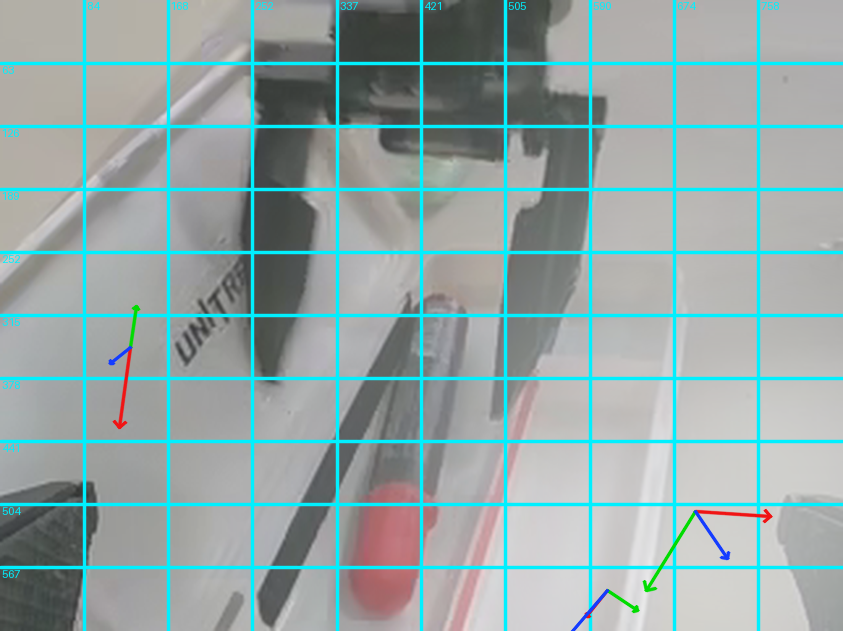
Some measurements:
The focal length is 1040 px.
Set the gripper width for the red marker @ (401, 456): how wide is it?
1.6cm

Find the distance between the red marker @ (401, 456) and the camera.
26.5cm

